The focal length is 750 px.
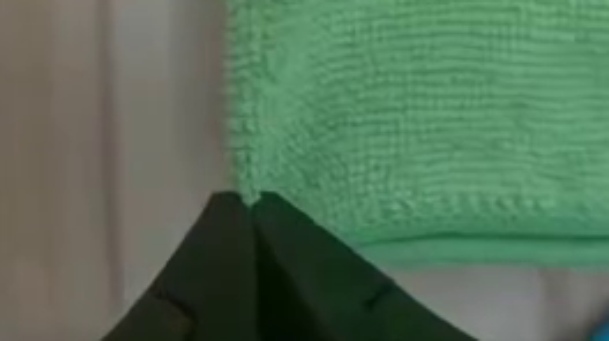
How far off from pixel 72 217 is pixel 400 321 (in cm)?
7.5

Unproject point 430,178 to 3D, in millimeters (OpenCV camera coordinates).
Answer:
(20, 1, 131)

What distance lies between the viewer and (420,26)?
12.9cm

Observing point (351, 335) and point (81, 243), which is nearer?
point (351, 335)

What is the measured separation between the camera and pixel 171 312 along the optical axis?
0.228 feet

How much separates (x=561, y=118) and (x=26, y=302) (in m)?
0.098

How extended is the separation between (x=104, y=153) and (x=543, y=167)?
75 mm

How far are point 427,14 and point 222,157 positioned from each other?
0.140 ft

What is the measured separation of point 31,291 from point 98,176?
23 millimetres

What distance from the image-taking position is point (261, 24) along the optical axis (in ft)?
0.384

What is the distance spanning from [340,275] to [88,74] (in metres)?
0.067

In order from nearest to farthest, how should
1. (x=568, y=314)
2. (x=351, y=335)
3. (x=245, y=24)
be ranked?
1. (x=351, y=335)
2. (x=245, y=24)
3. (x=568, y=314)

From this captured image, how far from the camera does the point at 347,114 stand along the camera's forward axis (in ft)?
0.412

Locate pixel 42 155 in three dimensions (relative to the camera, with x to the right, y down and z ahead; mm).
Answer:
(-46, -2, 127)

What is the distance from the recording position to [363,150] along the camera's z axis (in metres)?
0.127

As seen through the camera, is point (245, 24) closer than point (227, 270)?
No

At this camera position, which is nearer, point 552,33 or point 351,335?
point 351,335

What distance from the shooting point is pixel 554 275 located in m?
0.146

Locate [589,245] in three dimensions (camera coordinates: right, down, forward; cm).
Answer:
(4.8, 1.2, 14.2)

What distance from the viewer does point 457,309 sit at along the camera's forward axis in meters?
0.143

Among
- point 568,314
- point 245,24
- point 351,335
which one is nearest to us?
point 351,335

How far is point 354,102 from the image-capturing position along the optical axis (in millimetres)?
126

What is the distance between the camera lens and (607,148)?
0.139 meters
